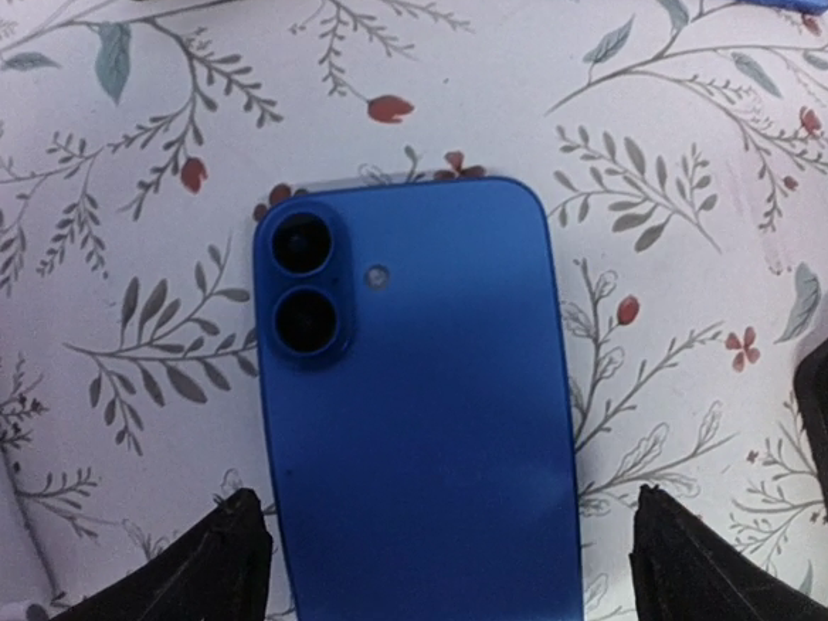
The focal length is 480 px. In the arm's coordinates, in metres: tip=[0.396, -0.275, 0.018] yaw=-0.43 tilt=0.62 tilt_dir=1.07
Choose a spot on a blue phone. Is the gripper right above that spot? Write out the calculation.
Blue phone: pixel (418, 411)
Where the gripper would land: (448, 506)
Offset right in the picture ≈ -0.007 m
Offset up in the picture ≈ 0.023 m
Picture right, in the arm's axes = (cos(yaw), sin(yaw)) = (cos(-0.43), sin(-0.43)) = (0.909, -0.417)
Picture up, in the arm's axes = (-sin(yaw), cos(yaw)) = (0.417, 0.909)
Move = offset right × picture right + offset up × picture up = -0.007 × (0.909, -0.417) + 0.023 × (0.417, 0.909) = (0.003, 0.024) m
New position = tip + move = (0.396, -0.275) + (0.003, 0.024) = (0.399, -0.251) m
Distance to move = √(0.003² + 0.024²) = 0.024 m
Lined up (within 0.02 m)? 0.024 ≥ 0.02, so no
